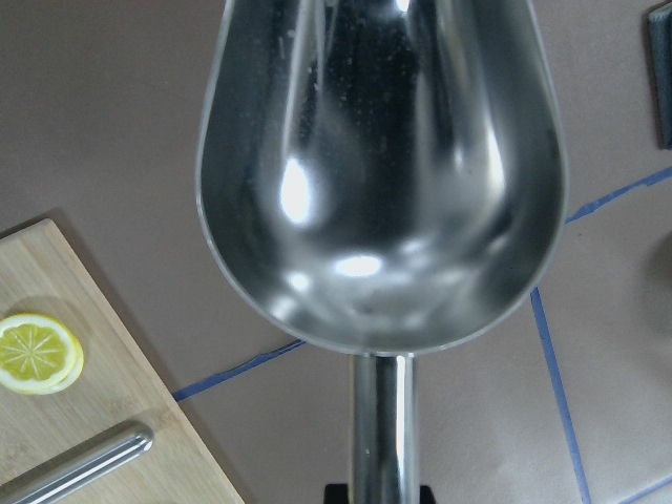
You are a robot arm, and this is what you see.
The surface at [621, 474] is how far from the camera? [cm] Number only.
57.6
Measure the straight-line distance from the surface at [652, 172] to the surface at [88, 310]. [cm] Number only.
49.7
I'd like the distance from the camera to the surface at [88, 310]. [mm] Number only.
362
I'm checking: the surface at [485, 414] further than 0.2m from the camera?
Yep.
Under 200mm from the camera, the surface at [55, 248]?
Nope.
